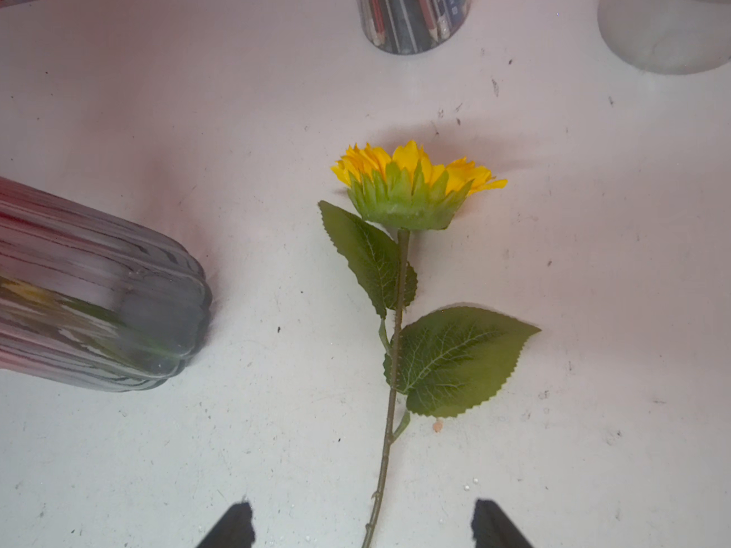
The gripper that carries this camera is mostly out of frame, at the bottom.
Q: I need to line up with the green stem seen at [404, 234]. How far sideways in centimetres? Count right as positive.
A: 2.1
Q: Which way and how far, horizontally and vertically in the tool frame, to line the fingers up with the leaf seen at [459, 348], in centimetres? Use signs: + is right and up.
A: [5.4, -3.0]
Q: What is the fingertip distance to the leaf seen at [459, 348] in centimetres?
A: 14.1
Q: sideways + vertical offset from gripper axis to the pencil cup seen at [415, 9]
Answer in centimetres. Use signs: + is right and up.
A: [3.2, 14.5]
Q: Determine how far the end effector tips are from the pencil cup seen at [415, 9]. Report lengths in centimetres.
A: 29.3
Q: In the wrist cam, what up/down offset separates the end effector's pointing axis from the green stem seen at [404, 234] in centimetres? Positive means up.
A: 2.4
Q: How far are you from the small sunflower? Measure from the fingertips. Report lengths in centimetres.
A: 15.1
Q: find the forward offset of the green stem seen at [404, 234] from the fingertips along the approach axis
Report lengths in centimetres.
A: 16.0
